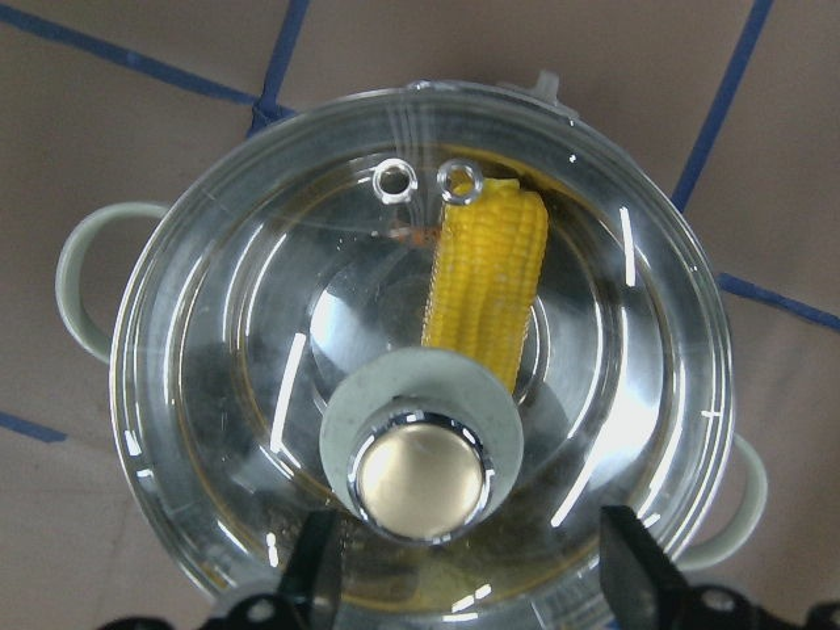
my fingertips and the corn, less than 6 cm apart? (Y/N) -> N.
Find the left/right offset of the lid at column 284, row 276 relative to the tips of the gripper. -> To be in line with the lid, the fingertips should slide 8.2 cm to the left.
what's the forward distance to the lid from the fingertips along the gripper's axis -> The fingertips would draw even with the lid after a forward move of 15.6 cm.
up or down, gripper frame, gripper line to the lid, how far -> In the end effector frame, the vertical misalignment between the approach axis and the lid is 6.0 cm up.
